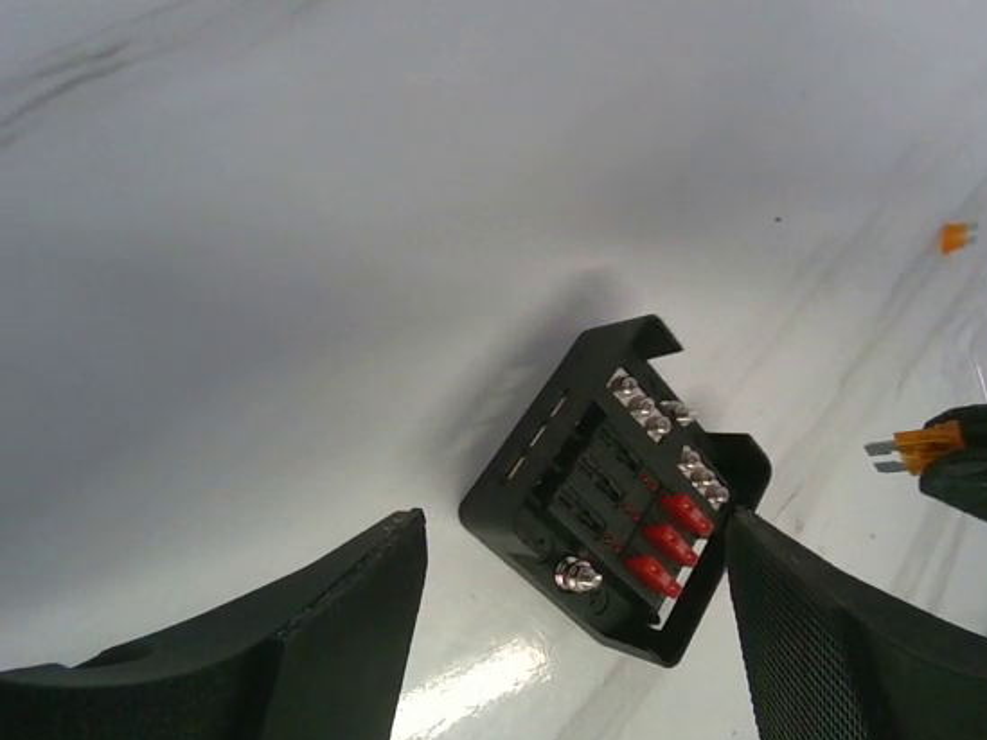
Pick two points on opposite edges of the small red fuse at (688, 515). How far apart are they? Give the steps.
Actual span: about 2.0 cm
Edge pixels: (669, 496), (709, 535)
Span in the image = sqrt((709 - 669)^2 + (535 - 496)^2) = 56 px
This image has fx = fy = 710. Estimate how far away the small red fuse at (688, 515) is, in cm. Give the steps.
Distance from the camera = focal length * actual span / span in the image = 710 * 2.0 / 56 = 25.4 cm
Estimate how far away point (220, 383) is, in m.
0.180
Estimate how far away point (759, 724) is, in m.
0.125
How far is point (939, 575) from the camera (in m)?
0.413
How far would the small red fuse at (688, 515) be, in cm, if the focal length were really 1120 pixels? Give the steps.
Distance from the camera = focal length * actual span / span in the image = 1120 * 2.0 / 56 = 40.0 cm
